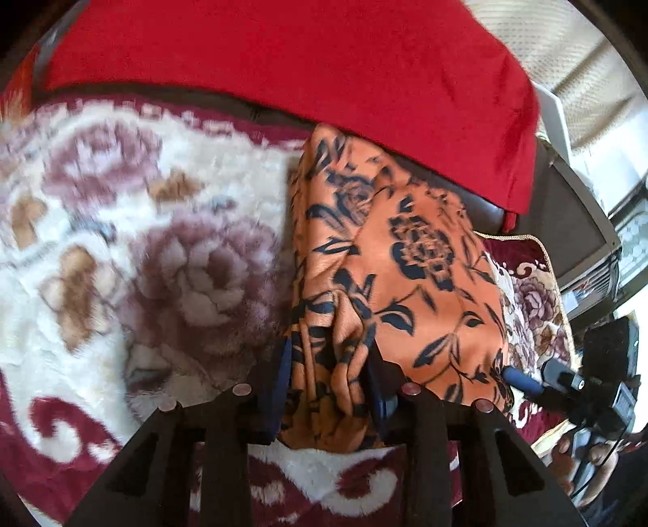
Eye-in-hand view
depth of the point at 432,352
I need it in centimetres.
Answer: ~13.6 centimetres.
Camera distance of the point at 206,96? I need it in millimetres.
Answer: ~278 millimetres.
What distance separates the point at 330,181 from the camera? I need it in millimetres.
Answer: ~158 millimetres.
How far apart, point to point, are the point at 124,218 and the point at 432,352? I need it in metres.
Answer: ~0.241 metres.
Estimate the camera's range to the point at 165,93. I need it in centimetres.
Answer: ~24.6 centimetres.
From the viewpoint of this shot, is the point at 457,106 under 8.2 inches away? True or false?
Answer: False.
